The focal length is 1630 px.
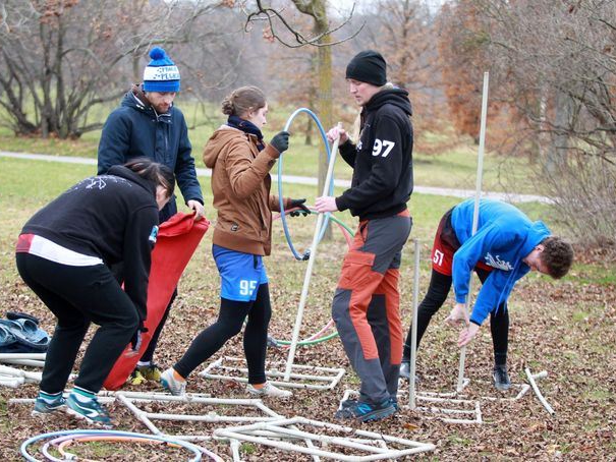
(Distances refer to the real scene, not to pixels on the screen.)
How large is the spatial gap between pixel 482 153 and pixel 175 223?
2.38 meters

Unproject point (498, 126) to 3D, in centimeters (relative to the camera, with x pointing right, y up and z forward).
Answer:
(381, 209, 3266)

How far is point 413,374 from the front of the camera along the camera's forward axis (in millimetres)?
10409

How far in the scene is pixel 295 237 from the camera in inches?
996

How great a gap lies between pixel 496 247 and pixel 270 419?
243 cm

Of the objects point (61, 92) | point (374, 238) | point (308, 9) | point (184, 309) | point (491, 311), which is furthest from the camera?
point (61, 92)

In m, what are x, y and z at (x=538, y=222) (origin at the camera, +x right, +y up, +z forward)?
(1.57, 0.06, 11.15)

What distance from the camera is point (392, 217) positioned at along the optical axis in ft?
32.2

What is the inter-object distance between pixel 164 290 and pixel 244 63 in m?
44.8

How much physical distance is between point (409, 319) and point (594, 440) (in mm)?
6203

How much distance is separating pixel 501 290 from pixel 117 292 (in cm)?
350

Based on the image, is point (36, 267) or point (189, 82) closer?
point (36, 267)

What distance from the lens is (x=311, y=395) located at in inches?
426

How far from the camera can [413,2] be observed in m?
60.7

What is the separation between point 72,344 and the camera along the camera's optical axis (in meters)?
8.95

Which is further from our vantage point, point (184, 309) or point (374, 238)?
point (184, 309)

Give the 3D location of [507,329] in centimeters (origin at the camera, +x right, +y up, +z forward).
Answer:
(146, -72, 1195)

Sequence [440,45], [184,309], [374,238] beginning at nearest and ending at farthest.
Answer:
[374,238] < [184,309] < [440,45]

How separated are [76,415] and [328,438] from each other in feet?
4.42

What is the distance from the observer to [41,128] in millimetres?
55121

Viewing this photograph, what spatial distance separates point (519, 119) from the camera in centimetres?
2605

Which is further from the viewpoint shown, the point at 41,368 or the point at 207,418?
the point at 41,368

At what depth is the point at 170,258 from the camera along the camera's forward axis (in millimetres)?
10430
